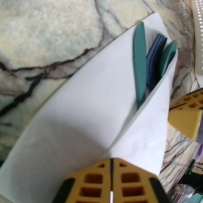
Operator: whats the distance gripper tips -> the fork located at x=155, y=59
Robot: 3.7 in
